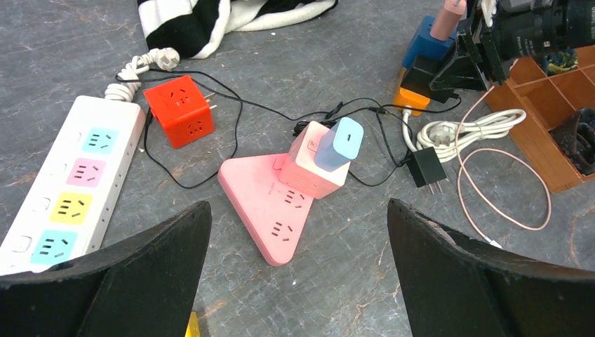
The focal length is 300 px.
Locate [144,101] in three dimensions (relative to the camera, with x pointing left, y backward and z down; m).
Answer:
(0.219, -0.420, -0.095)

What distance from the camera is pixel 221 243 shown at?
0.36 metres

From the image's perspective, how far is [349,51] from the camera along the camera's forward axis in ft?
1.72

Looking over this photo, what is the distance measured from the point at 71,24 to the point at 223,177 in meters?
0.37

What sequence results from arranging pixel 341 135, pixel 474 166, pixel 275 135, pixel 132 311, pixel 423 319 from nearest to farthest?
pixel 132 311 < pixel 423 319 < pixel 341 135 < pixel 275 135 < pixel 474 166

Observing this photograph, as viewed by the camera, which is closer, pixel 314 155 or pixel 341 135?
pixel 341 135

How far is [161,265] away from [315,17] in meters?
0.55

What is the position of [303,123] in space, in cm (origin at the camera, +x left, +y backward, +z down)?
(-0.2, -44.3, -6.7)

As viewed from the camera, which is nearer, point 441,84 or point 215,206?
point 215,206

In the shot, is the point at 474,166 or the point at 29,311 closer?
the point at 29,311

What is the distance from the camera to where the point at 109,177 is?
341 mm

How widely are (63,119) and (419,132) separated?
0.50 meters

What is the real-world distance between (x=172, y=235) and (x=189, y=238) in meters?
0.02

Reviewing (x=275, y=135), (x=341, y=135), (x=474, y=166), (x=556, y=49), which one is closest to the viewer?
(x=341, y=135)

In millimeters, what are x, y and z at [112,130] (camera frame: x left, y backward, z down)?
(230, -364, -48)

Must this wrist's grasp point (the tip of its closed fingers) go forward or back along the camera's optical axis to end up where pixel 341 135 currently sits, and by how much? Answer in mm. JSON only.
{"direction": "forward", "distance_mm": 140}

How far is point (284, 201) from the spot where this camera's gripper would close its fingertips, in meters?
0.21

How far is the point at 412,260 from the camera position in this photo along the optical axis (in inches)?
4.55

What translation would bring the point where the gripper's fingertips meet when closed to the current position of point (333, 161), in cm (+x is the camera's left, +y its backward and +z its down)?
(-3.3, -14.9, -2.6)

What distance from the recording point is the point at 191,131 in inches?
15.24

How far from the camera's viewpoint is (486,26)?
1.048 feet

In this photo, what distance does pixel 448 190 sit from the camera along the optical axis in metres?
0.44

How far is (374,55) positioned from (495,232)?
13.44 inches

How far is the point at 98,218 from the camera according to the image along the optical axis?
32.3 cm

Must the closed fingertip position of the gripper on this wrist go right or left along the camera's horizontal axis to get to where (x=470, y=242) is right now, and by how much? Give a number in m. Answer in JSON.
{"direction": "right", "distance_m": 0.054}

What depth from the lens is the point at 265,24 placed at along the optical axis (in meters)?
0.51

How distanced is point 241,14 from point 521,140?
49.6cm
